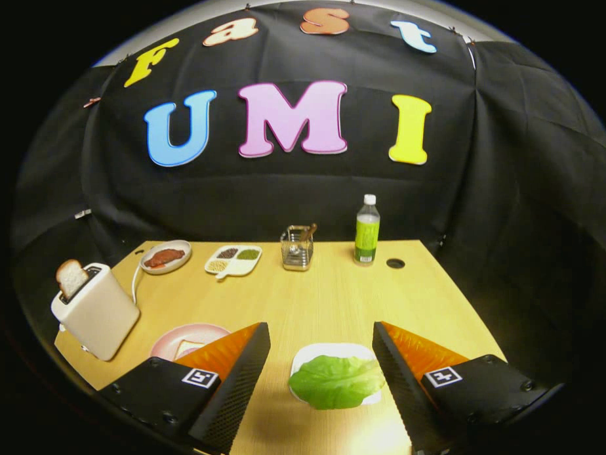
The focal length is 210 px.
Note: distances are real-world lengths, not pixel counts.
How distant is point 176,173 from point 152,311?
1.882 feet

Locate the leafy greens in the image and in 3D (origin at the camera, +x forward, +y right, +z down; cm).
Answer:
(337,381), at (23.0, 4.2, 25.3)

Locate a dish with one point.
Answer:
[165,257]

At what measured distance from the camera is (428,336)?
29.5 cm

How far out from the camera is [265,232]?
2.610 ft

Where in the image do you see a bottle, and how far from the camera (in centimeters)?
[366, 232], 53.2 centimeters

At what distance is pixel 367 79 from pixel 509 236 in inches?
31.96

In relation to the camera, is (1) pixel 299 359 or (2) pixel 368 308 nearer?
(1) pixel 299 359

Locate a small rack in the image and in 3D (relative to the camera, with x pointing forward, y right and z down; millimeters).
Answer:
[296,248], at (547, -16, 61)

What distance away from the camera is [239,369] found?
7.8cm

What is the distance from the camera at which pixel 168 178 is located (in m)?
0.714

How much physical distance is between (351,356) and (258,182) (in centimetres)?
64.5

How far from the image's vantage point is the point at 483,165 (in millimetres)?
589

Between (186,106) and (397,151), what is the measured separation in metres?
0.800

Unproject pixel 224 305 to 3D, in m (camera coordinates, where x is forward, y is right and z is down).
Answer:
(0.436, -0.182, 0.198)

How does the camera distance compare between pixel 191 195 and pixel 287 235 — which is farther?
pixel 191 195

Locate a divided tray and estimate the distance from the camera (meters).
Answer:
(233,259), 0.613 meters

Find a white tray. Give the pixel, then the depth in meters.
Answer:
(330,352), 0.295 meters

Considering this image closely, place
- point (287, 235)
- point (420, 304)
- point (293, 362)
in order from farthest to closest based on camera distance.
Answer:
point (287, 235) → point (420, 304) → point (293, 362)

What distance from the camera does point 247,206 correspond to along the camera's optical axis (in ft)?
2.483

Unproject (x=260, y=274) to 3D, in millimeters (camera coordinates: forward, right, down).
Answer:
(557, -115, 141)

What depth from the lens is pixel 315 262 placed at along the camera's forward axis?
0.600 meters

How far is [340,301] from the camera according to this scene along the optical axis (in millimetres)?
432
